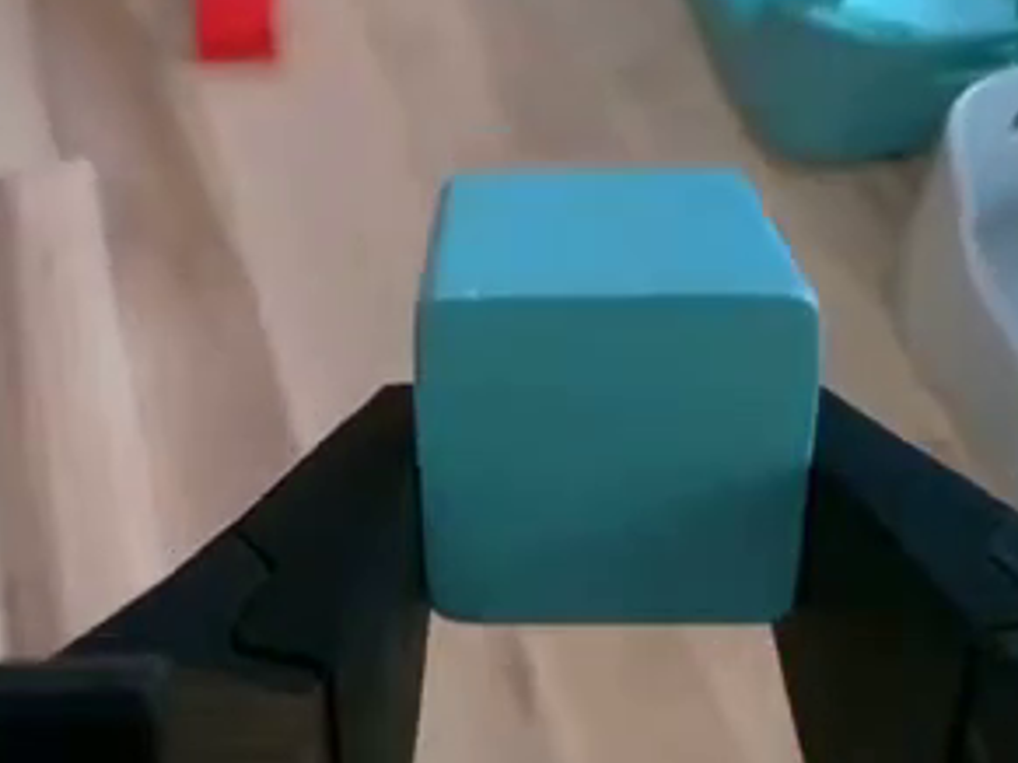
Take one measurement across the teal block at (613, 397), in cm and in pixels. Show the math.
Actual span: about 3.0 cm
Edge pixels: (418, 397), (816, 397)
Span in the image = 816 - 418 = 398 px
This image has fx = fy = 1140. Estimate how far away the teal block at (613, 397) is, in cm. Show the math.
Depth = focal length * actual span / span in the image = 1140 * 3.0 / 398 = 8.6 cm
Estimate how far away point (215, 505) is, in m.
0.33
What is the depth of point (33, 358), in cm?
35.2
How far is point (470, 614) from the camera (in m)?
0.09
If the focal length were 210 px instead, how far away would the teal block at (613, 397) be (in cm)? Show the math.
Depth = focal length * actual span / span in the image = 210 * 3.0 / 398 = 1.6 cm
